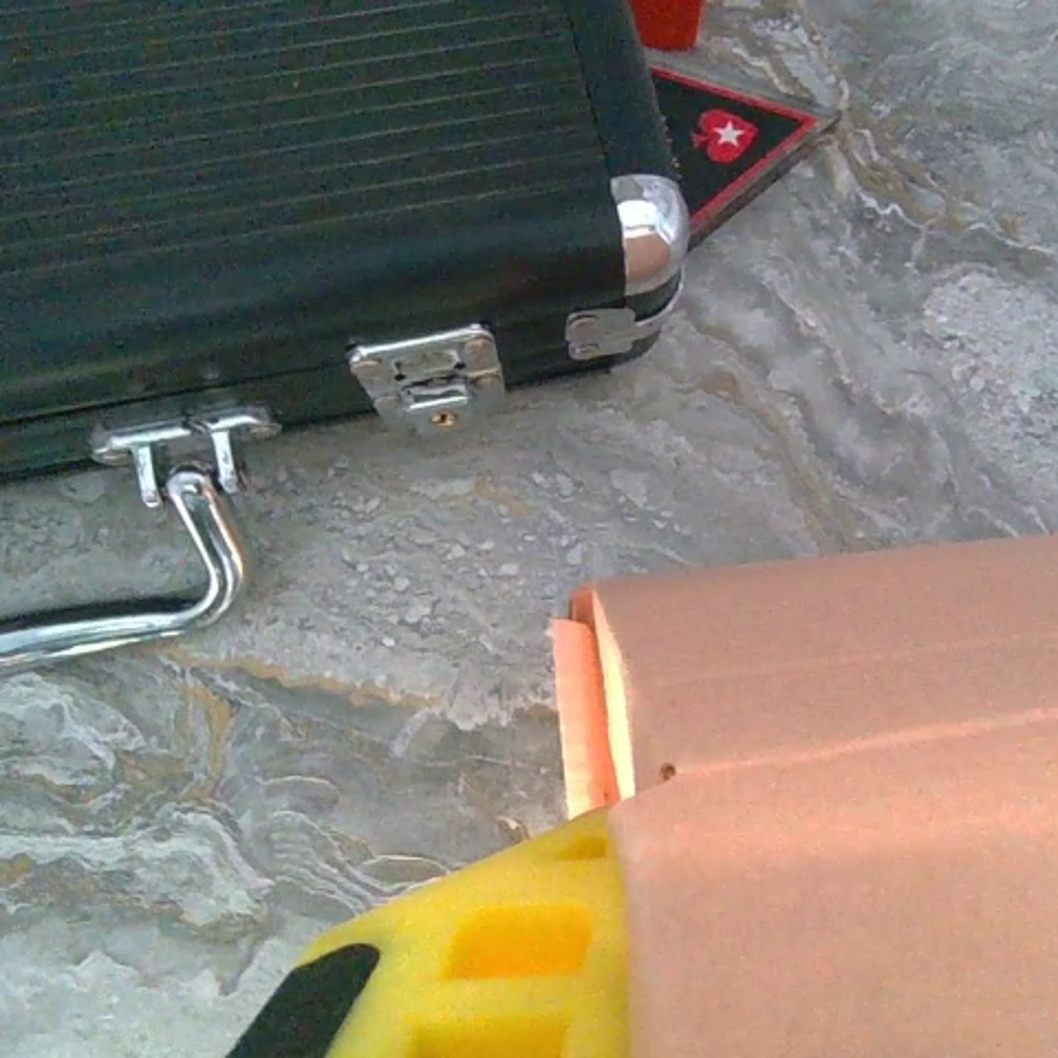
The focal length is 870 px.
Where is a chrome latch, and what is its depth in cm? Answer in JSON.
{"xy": [428, 384], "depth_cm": 17.1}
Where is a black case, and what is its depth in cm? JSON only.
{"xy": [276, 214], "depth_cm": 14.4}
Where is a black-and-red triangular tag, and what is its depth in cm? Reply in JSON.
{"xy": [737, 137], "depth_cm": 22.0}
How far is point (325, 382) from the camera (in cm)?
16.4
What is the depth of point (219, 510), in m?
0.174
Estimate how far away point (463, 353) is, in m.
0.163
